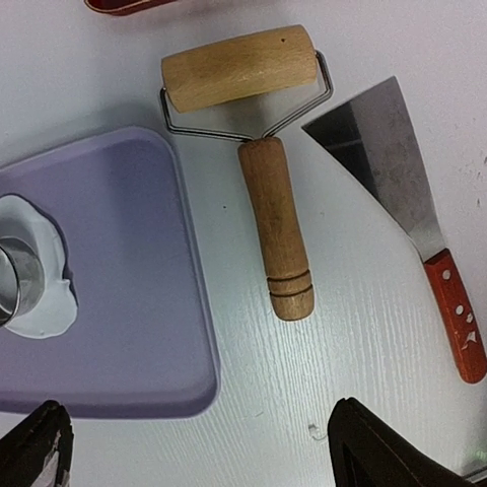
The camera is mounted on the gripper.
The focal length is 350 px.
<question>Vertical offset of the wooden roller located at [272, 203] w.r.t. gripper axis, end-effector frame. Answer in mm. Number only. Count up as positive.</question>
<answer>19</answer>
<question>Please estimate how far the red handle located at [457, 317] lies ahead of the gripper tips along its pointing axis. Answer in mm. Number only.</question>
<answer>97</answer>
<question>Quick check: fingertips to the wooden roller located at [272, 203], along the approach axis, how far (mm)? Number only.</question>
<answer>131</answer>
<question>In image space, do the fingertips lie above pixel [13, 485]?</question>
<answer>yes</answer>
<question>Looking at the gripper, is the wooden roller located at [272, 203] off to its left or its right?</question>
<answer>right</answer>
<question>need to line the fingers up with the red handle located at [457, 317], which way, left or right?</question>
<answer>right</answer>
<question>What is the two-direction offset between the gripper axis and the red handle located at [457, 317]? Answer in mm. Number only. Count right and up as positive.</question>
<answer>181, -50</answer>
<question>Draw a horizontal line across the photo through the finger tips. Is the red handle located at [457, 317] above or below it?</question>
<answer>above</answer>
